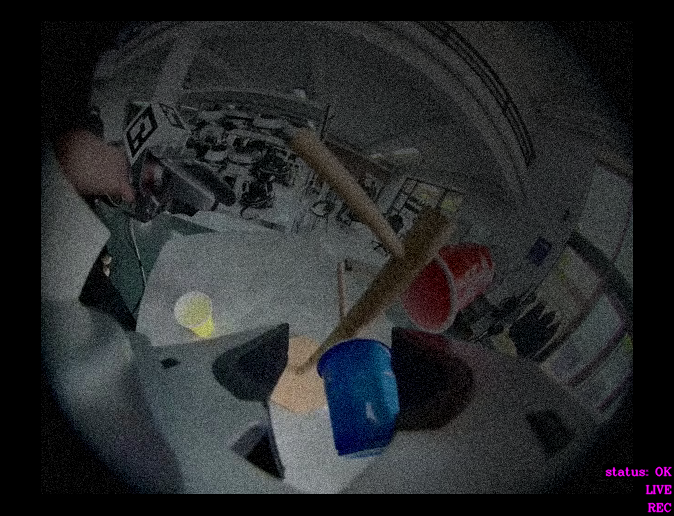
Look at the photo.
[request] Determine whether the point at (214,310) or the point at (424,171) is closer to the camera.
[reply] The point at (214,310).
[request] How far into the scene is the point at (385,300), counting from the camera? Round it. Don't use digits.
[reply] Nine centimetres.
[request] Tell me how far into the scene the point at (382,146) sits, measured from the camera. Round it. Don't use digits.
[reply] Three hundred forty-eight centimetres.
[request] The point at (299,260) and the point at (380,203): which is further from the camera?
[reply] The point at (380,203).
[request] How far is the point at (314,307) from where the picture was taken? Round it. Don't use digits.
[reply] Thirty-nine centimetres.
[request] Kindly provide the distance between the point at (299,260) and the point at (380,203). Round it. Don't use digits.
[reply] Five hundred thirty-six centimetres.
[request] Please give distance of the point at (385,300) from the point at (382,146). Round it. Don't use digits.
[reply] Five hundred four centimetres.
